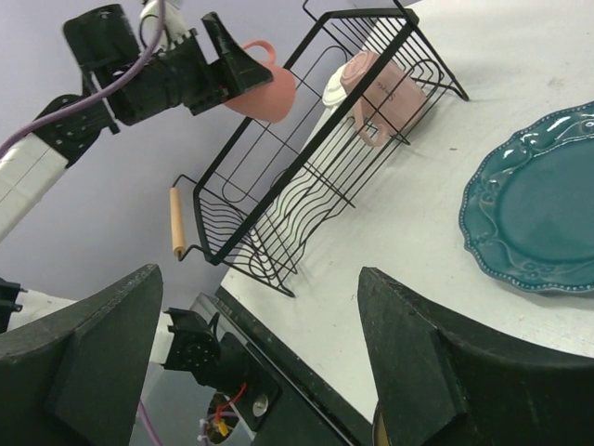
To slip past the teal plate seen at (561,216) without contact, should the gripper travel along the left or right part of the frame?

left

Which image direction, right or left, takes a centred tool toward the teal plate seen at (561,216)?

right

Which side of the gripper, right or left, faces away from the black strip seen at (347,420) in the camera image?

left

